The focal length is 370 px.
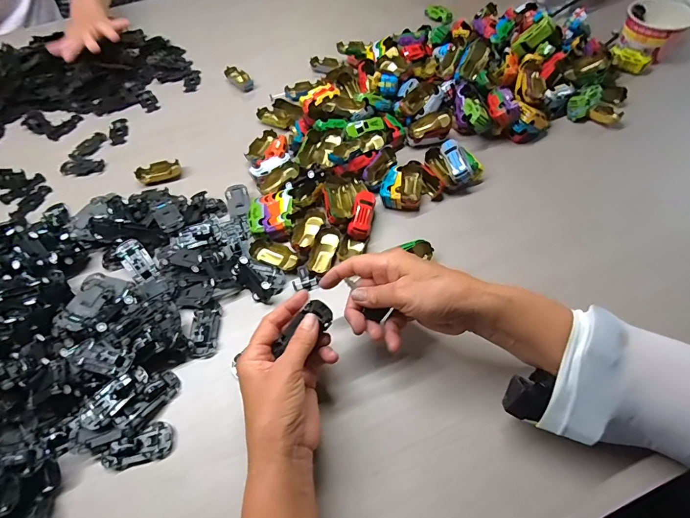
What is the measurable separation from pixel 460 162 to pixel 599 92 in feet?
0.92

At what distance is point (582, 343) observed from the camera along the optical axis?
29.4 cm

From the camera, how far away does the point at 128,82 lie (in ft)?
2.27

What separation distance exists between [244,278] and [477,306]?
0.26m

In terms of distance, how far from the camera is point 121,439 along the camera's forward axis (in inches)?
14.05

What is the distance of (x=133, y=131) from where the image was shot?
0.63m

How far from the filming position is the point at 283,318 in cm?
34.5

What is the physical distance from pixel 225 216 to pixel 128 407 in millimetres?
252

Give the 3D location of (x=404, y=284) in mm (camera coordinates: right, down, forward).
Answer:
(51, 22, 319)

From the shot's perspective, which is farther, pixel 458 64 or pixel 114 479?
pixel 458 64

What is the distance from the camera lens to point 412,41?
63.5 cm

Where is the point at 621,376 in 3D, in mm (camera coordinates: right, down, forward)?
(216, 92, 290)

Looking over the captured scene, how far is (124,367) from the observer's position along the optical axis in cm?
37.6

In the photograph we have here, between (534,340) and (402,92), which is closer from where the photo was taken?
(534,340)

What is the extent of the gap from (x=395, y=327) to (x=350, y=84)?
0.44 metres

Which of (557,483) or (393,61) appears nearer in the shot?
(557,483)

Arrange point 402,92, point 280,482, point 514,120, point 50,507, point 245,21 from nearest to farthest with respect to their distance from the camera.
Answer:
1. point 280,482
2. point 50,507
3. point 514,120
4. point 402,92
5. point 245,21

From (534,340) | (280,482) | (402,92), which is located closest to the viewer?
(280,482)

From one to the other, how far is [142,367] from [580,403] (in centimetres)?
40.8

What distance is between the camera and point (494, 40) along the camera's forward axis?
59.5 centimetres

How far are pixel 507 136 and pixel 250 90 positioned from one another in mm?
448

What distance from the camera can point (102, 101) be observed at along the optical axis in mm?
668

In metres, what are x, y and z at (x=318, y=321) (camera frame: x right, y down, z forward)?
(-0.025, 0.057, 0.341)
